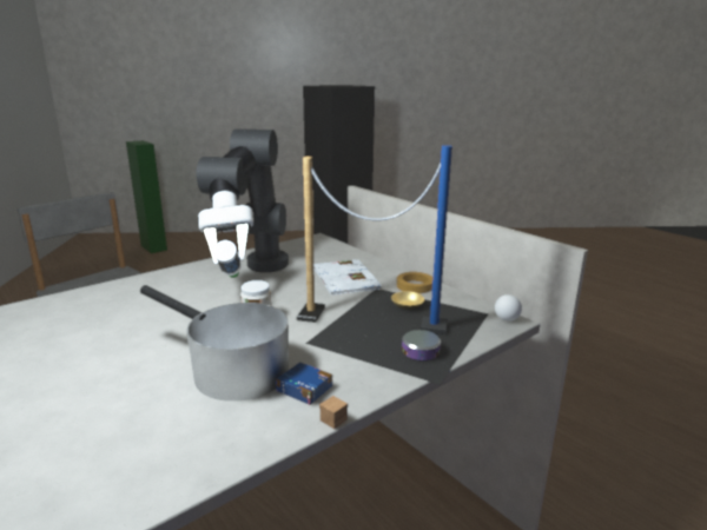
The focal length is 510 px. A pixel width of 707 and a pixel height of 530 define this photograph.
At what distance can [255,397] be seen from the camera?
3.219 ft

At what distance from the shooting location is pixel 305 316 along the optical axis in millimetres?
1272

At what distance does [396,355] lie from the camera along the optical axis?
1.132 m

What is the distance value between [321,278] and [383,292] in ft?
0.674

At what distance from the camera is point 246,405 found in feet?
3.150

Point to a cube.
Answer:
(334, 412)

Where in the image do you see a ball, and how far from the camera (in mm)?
[508,307], 1253 mm

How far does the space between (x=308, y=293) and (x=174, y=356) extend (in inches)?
13.70

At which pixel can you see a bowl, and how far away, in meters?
(408,299), 1.386 meters

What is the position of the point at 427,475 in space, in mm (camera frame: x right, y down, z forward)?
(277, 790, 1908)

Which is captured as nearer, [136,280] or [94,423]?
[94,423]

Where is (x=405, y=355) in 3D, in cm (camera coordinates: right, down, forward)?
(11.6, 20.0, 112.1)

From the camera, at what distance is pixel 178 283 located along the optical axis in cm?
149.9

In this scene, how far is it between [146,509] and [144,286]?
20.31 inches

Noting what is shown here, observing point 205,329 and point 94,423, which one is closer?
point 94,423

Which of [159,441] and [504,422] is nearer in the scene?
[159,441]

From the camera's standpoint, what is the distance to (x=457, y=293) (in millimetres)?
1444

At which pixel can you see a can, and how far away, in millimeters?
(421,345), 1102 millimeters

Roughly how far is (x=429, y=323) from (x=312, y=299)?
29.9 cm

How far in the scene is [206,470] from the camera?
80.6cm

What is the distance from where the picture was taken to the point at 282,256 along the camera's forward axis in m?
1.621
